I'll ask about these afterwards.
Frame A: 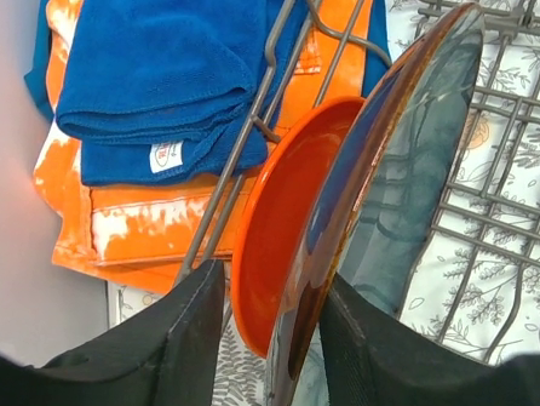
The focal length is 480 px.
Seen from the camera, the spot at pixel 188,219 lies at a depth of 12 in.
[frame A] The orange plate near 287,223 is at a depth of 9 in.
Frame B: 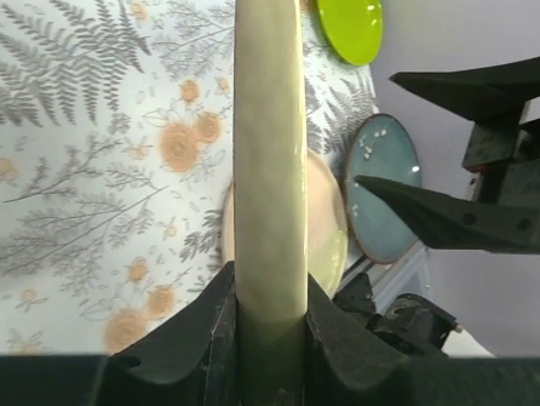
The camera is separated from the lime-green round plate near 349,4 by 25 in.
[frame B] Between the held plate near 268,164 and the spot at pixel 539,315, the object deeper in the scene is the spot at pixel 539,315.
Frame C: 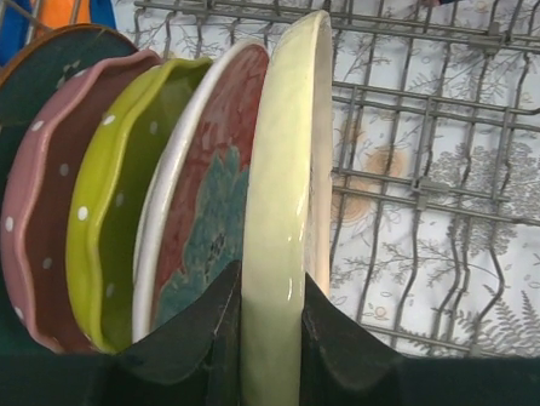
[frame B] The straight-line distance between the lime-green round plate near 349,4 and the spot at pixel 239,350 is 25 in.
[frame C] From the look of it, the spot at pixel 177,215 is 9 in from the camera.
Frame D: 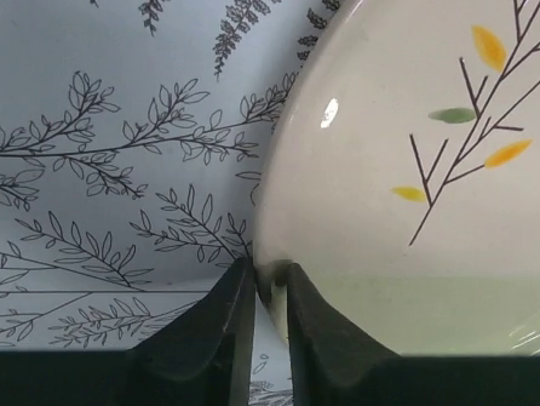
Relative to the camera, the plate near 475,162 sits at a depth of 6 in.
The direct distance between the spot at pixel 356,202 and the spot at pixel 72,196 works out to 3 in.
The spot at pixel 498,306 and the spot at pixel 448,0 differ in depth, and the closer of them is the spot at pixel 448,0.
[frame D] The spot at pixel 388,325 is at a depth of 8 in.
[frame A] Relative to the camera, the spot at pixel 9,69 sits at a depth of 15 in.
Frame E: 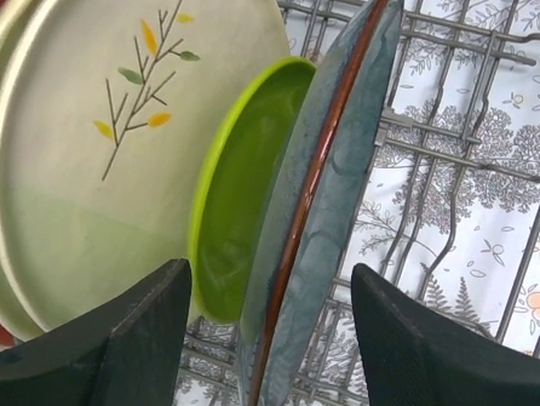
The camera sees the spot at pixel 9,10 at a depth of 6 in.
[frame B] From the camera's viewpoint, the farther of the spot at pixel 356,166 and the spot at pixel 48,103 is the spot at pixel 356,166.
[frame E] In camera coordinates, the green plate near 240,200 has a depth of 9 in.
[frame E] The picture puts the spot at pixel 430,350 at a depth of 3 in.
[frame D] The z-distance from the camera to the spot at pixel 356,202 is 6 in.
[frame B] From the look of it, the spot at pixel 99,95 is 15 in from the camera.
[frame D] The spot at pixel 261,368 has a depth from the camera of 7 in.
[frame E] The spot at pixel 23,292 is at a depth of 7 in.
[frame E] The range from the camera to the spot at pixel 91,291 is 9 in.
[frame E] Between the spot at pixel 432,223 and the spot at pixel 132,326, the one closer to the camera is the spot at pixel 132,326.
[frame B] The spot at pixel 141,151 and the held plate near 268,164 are 13 in apart.
